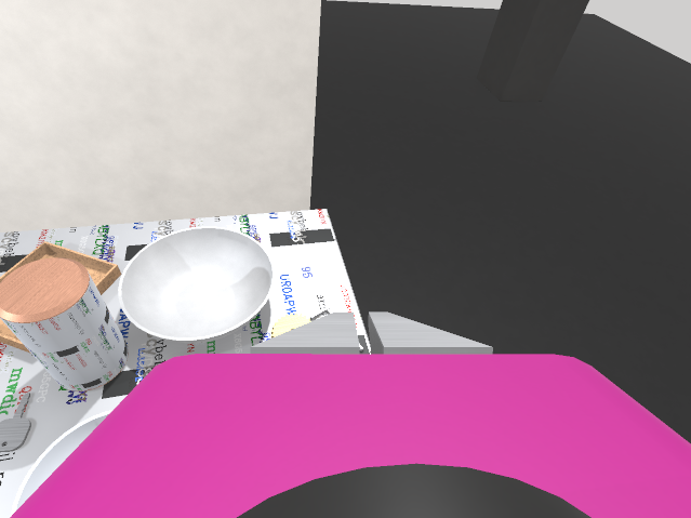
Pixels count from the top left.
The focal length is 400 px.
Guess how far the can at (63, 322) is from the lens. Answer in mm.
313 millimeters.
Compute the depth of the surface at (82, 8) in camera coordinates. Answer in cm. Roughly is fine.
50 centimeters.
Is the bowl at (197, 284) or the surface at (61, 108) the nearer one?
The bowl at (197, 284).
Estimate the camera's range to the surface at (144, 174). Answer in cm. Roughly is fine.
68 centimeters.
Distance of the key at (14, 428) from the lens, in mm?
352 millimeters.
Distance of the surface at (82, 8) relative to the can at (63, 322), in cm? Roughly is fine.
42 centimeters.
